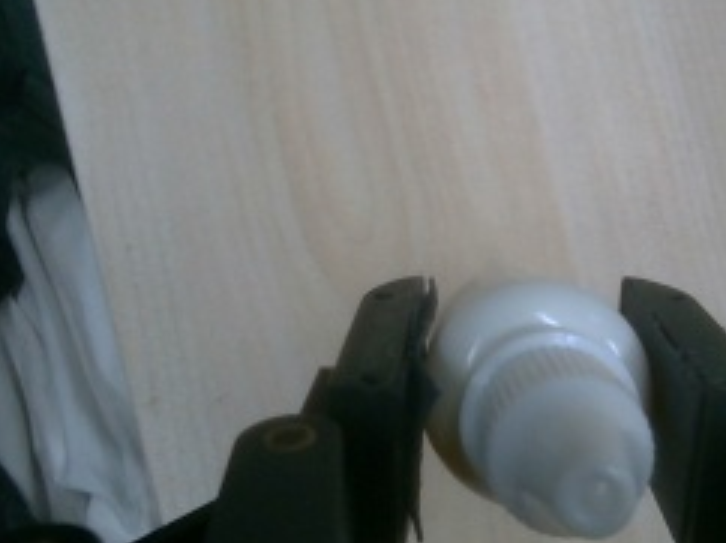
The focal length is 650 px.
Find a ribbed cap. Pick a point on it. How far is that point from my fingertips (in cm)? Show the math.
Where the fingertips would meet: pixel (511, 334), depth ≈ 11.2 cm
Ribbed cap: pixel (541, 415), depth ≈ 7.2 cm
Ahead = object depth − fingertip depth = 7.2 − 11.2 = -4.0 cm
Right of the fingertips ≈ 0.0 cm
Down from the fingertips ≈ 0.6 cm
Total distance = √(ahead² + right² + down²) = √((-4.0)² + 0.0² + 0.6²) = 4.0 cm
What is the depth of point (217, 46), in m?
0.151
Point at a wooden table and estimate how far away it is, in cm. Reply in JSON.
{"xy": [427, 106], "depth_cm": 15.2}
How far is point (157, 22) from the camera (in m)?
0.150
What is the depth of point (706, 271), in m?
0.157
